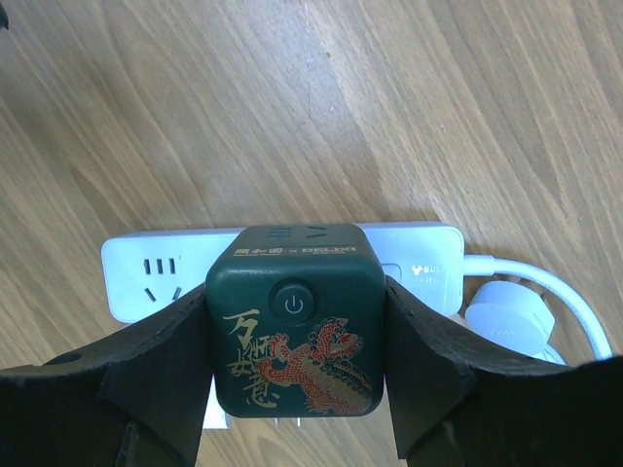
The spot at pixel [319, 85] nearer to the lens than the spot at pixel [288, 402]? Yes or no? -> no
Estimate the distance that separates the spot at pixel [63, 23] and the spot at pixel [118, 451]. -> 21.0 centimeters
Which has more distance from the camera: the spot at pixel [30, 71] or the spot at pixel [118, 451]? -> The more distant is the spot at pixel [30, 71].
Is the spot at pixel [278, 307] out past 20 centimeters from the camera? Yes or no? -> no
